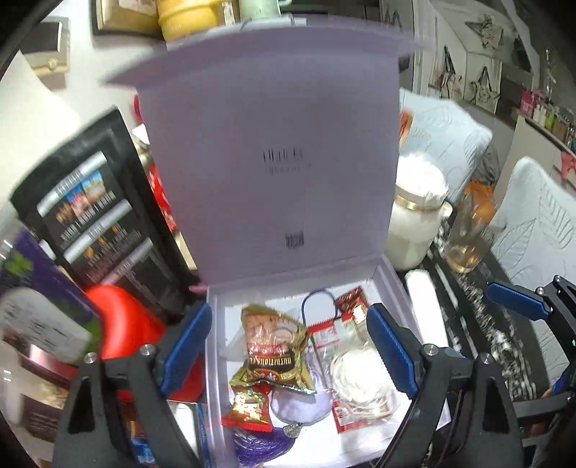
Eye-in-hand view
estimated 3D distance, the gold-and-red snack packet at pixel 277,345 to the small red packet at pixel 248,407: 7 cm
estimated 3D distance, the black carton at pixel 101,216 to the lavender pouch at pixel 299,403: 26 cm
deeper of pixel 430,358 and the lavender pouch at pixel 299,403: the lavender pouch at pixel 299,403
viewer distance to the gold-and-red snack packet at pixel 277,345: 18 cm
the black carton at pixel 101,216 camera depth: 15 cm
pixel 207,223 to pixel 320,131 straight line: 13 cm
